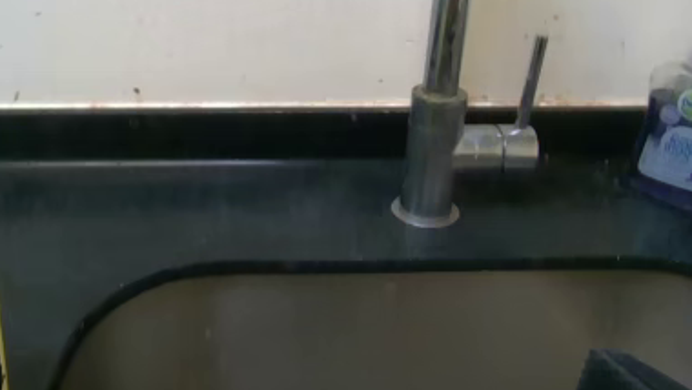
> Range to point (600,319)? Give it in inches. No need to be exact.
17 in
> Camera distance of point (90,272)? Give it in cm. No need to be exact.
37 cm
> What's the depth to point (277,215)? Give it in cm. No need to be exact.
44 cm
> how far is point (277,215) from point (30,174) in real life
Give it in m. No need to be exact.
0.21 m
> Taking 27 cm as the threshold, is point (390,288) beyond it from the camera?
Yep
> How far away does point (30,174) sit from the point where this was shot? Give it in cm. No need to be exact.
47 cm
